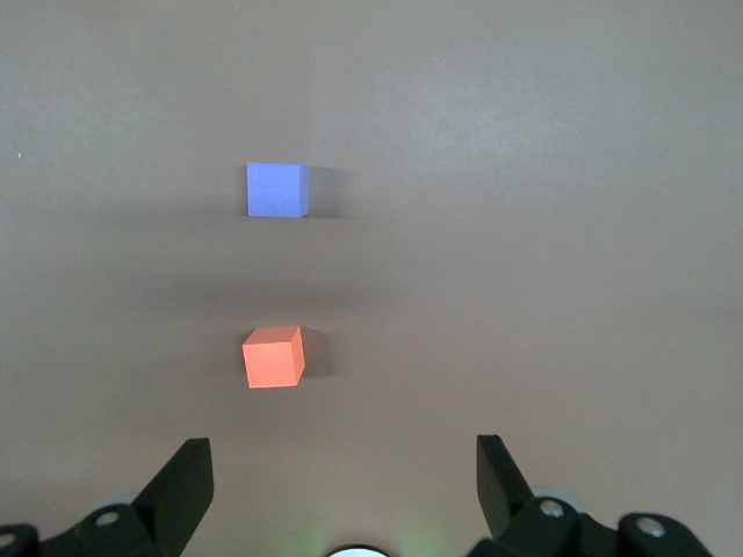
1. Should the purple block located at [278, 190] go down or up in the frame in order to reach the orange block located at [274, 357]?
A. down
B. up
A
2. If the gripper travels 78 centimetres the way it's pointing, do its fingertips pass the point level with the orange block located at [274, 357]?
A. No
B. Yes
B
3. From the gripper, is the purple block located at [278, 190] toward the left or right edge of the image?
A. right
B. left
B
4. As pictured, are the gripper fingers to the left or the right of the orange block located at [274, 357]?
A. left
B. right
B
